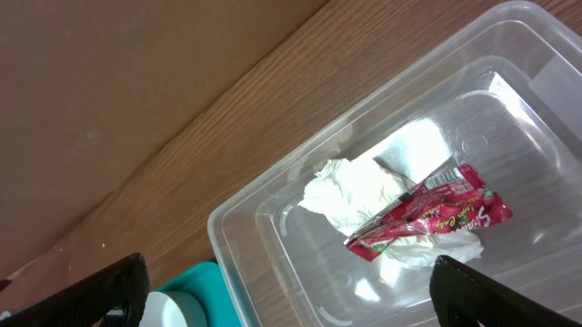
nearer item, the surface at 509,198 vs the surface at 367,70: The surface at 509,198
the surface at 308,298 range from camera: 14 in
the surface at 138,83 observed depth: 14 in
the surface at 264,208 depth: 15 in
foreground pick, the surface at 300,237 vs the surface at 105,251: The surface at 300,237
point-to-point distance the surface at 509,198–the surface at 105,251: 25 in
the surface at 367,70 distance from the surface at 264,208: 8 in
